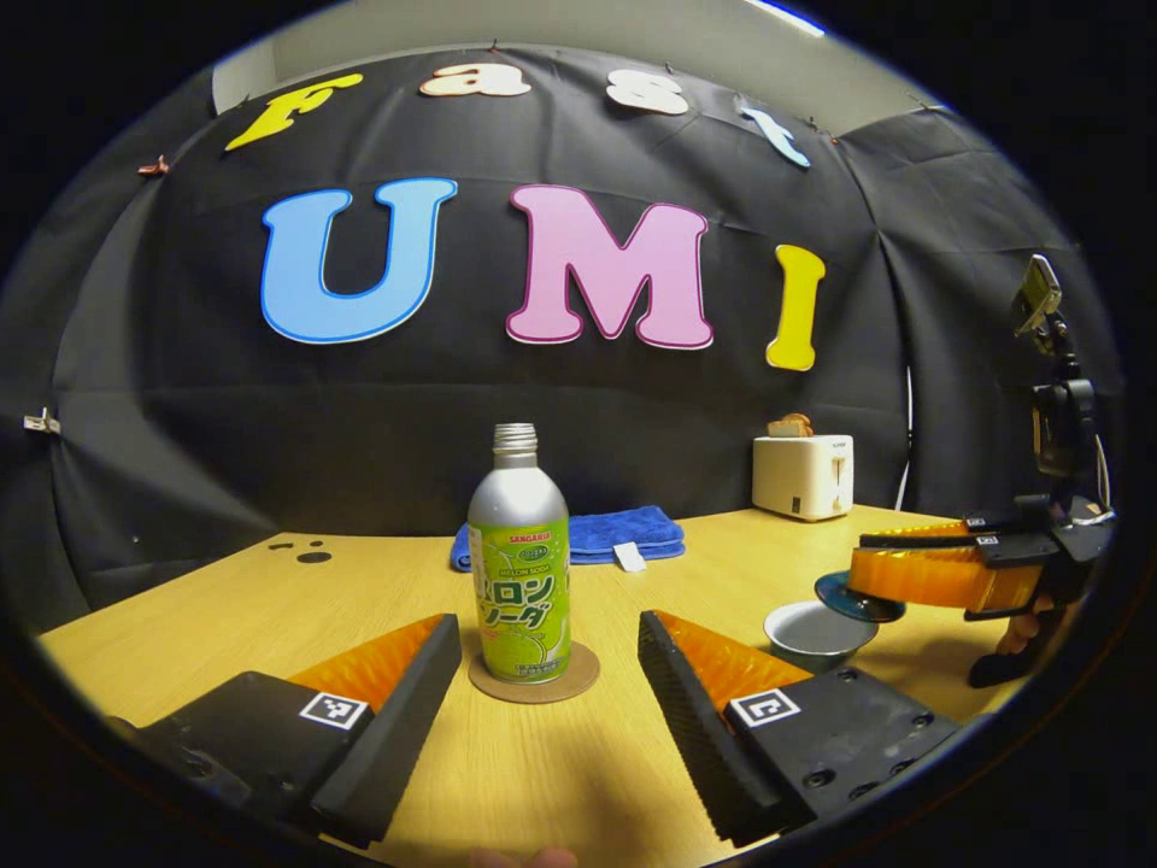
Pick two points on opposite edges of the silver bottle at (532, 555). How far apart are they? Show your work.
Real span ≈ 5.8 cm
Edges: (470, 558), (569, 554)
Span in pixels = √((569 − 470)² + (558 − 554)²) = 99 px
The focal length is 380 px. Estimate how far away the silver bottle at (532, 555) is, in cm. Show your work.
Distance = focal length × real span / span in pixels = 380 × 5.8 / 99 = 22.3 cm
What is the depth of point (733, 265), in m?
0.597
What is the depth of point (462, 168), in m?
0.466
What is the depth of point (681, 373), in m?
0.617
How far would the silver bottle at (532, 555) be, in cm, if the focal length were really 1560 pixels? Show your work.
Distance = focal length × real span / span in pixels = 1560 × 5.8 / 99 = 91.4 cm
